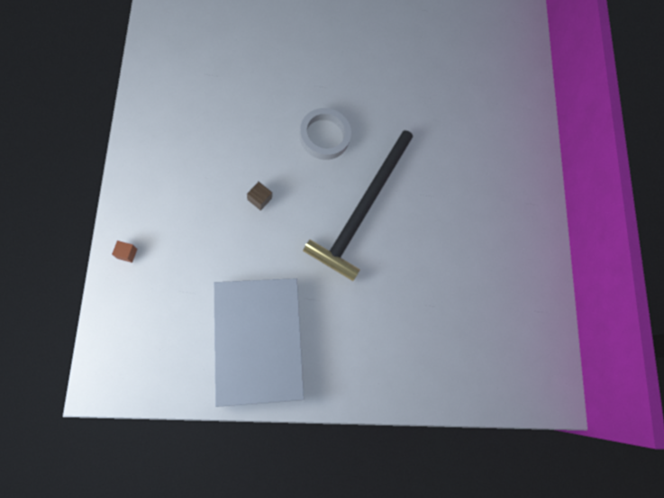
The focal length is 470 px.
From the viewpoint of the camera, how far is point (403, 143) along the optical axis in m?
0.952

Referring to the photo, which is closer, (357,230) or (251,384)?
(251,384)

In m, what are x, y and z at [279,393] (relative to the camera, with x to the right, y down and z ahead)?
(-0.088, 0.243, 0.786)

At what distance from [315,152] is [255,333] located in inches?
14.48

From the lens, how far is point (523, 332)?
0.909m

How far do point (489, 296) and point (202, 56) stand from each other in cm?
75.3

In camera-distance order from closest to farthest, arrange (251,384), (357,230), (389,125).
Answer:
(251,384) < (357,230) < (389,125)

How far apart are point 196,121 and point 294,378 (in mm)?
531

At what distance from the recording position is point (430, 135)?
39.14 inches

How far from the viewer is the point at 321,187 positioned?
93.1 centimetres

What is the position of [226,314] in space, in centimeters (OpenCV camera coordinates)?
(-18.1, 11.3, 80.8)

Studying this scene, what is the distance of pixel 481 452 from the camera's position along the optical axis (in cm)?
163.0

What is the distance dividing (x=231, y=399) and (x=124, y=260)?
31.2cm

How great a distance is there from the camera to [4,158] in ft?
5.483

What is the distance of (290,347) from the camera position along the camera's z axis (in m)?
0.808

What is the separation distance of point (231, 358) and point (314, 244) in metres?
0.252

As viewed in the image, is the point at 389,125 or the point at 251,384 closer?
the point at 251,384

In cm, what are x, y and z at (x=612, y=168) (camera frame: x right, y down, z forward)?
(50.8, -14.5, 86.4)

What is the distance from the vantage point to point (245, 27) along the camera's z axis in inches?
39.44

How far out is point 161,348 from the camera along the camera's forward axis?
2.668 ft

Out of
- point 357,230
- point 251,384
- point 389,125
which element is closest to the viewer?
point 251,384

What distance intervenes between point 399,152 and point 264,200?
0.289 meters
